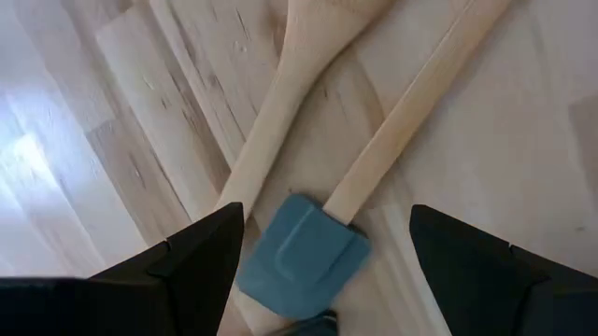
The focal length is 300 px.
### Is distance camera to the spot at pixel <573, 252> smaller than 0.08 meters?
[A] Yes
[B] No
B

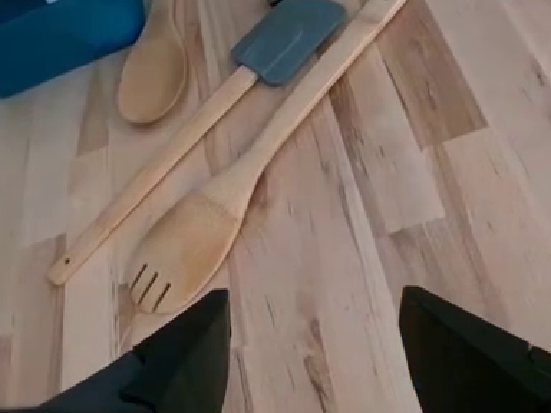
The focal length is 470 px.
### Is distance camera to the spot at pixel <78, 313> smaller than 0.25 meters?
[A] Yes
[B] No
B

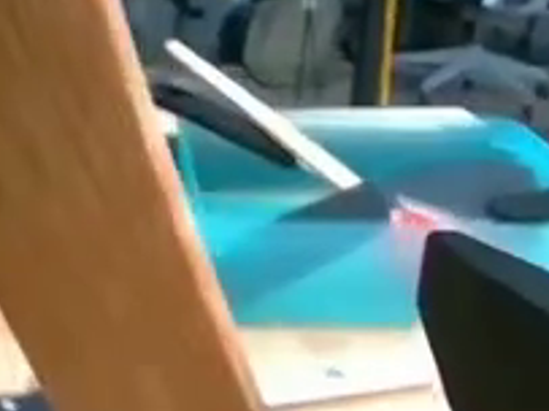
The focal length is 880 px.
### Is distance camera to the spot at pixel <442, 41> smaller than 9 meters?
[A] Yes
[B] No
A

